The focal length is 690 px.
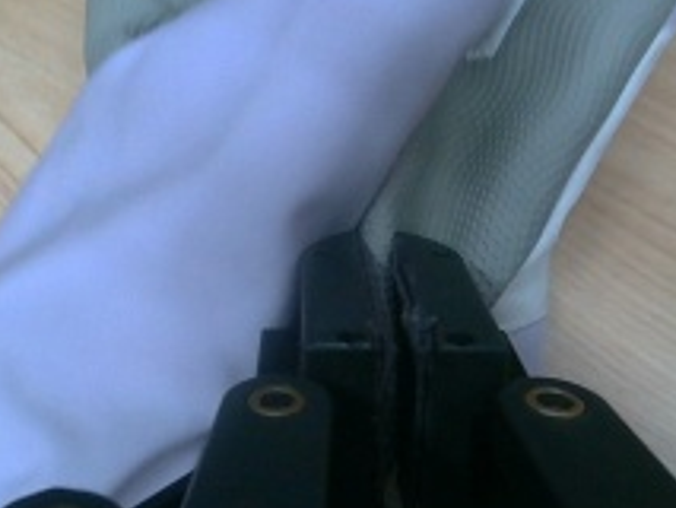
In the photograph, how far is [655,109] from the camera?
0.14 metres

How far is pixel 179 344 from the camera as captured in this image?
9.5cm

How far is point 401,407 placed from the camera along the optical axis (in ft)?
0.27

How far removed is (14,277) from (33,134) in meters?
0.06

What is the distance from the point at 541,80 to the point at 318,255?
5.1 cm

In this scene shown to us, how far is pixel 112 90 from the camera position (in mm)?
103

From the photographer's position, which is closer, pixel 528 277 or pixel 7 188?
pixel 528 277

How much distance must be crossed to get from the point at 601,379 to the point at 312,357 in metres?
0.07

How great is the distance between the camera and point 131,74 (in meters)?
0.10

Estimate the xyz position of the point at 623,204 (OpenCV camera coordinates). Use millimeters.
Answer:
(54, -9, 133)

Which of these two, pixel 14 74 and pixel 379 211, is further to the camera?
pixel 14 74

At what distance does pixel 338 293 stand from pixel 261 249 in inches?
0.58

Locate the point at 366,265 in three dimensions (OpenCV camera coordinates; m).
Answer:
(0.004, 0.002, 0.096)

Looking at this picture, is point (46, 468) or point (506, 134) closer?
point (46, 468)

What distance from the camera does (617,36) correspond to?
113 millimetres

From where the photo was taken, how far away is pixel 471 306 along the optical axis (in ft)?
0.28

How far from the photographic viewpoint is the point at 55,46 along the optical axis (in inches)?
6.05
